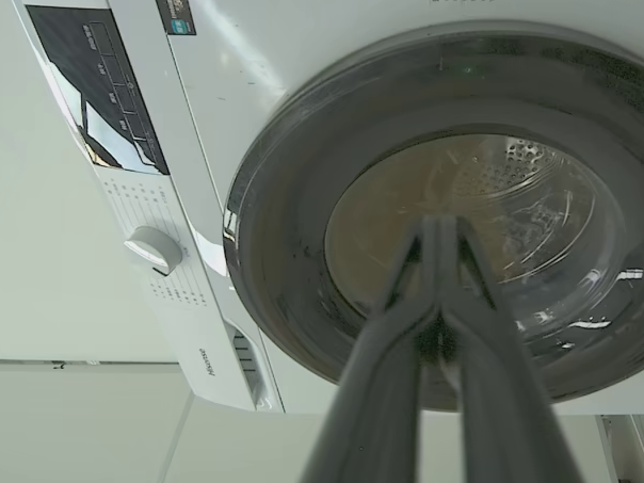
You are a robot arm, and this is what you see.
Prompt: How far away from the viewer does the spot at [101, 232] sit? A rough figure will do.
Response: 142 centimetres

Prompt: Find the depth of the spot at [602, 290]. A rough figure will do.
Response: 54 centimetres

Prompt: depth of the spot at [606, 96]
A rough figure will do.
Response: 35 centimetres

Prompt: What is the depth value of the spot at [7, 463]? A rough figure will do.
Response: 156 centimetres

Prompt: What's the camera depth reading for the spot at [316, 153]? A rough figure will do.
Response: 43 centimetres

